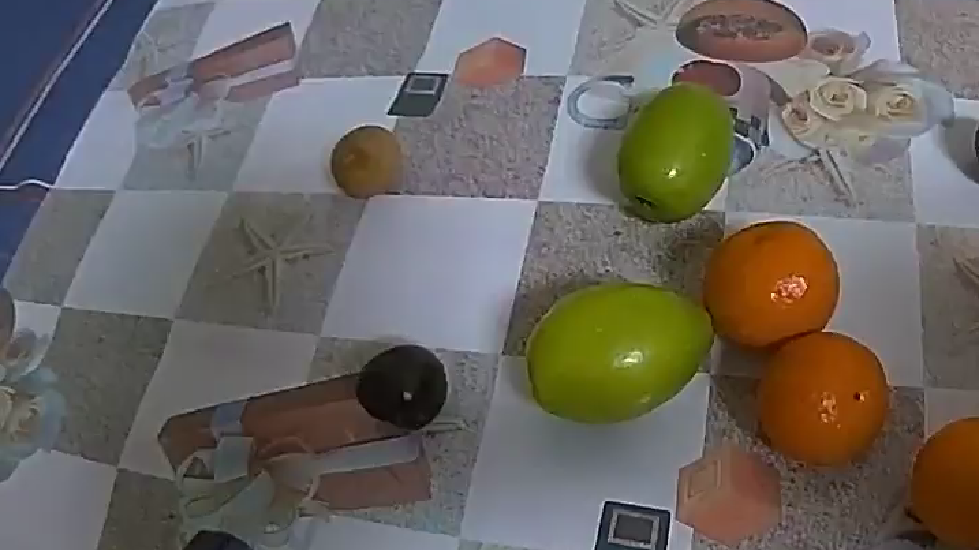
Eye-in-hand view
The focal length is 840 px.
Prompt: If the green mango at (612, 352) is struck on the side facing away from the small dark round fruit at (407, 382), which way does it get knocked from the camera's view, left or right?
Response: left

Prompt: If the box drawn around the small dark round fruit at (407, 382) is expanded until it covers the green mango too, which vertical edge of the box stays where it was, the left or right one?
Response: left

